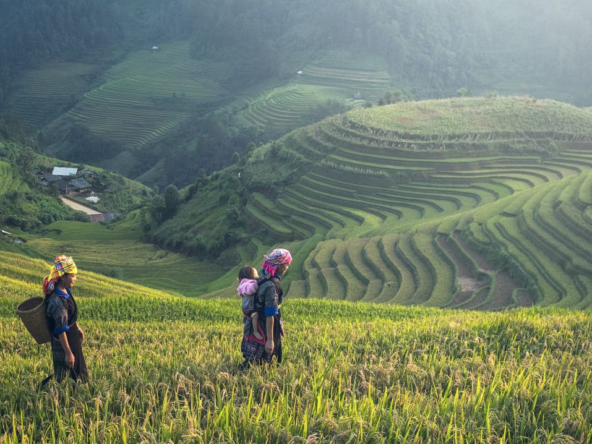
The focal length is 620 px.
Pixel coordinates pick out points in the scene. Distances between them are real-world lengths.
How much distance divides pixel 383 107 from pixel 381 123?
18.9 ft

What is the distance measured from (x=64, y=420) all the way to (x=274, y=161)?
4549cm

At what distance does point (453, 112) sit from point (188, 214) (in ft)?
76.6

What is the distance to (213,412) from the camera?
17.0 feet

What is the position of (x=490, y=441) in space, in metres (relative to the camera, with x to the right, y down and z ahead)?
(1.38, 1.58, 4.75)

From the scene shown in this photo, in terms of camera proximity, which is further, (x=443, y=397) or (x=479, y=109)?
(x=479, y=109)

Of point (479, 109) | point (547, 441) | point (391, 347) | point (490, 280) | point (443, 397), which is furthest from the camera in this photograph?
point (479, 109)

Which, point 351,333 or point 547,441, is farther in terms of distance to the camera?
point 351,333

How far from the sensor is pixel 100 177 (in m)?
65.9

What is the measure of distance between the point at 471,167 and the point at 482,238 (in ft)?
52.9

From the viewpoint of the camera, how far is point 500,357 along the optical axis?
7896 millimetres

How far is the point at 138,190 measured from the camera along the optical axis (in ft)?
230

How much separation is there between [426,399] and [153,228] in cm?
4352

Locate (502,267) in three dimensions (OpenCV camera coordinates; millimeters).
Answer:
(8215, 1851, 26817)

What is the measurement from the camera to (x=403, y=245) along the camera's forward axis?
3018cm

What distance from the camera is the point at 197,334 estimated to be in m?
9.90

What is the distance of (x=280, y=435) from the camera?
15.1 feet

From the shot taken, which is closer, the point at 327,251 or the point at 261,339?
the point at 261,339

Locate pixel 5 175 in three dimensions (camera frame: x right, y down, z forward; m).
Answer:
(-27.36, -4.37, 54.60)

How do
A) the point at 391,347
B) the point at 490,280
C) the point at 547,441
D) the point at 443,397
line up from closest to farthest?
the point at 547,441 < the point at 443,397 < the point at 391,347 < the point at 490,280

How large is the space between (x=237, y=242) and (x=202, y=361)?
33531 millimetres

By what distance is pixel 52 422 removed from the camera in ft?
15.3

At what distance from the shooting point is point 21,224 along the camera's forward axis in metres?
44.8
